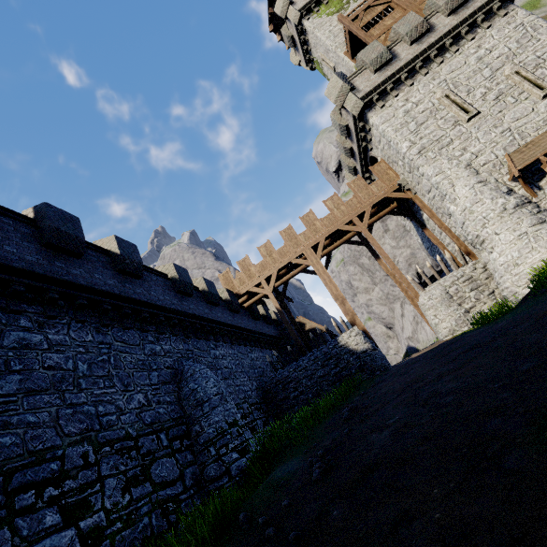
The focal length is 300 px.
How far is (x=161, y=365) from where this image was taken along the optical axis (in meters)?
12.3

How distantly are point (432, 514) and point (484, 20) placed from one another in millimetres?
25614

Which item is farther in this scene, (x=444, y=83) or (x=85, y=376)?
(x=444, y=83)

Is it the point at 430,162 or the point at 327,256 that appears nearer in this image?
the point at 430,162

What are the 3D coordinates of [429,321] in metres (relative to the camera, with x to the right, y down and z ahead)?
(9.08, 2.82, 17.65)

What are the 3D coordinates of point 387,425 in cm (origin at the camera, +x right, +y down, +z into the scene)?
(262, 352, 685)

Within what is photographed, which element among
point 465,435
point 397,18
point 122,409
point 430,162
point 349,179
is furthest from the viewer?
point 349,179

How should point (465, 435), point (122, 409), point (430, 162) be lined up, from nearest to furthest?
1. point (465, 435)
2. point (122, 409)
3. point (430, 162)

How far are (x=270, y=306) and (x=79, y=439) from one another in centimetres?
2644

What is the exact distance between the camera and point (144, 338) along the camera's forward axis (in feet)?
40.6

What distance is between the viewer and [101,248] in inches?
502

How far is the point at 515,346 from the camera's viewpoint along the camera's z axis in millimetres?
7110

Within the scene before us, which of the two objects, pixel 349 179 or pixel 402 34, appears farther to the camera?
pixel 349 179

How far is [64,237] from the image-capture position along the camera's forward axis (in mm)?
10491

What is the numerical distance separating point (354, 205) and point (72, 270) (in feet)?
58.5

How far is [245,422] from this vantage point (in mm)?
15408

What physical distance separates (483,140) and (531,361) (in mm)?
15482

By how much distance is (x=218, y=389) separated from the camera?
12.6 meters

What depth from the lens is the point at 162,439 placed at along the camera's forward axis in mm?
10058

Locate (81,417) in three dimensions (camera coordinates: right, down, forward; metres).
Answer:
(-5.38, 4.05, 8.08)

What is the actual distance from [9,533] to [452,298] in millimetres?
19612

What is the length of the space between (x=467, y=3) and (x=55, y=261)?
1038 inches

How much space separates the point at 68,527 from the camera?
250 inches
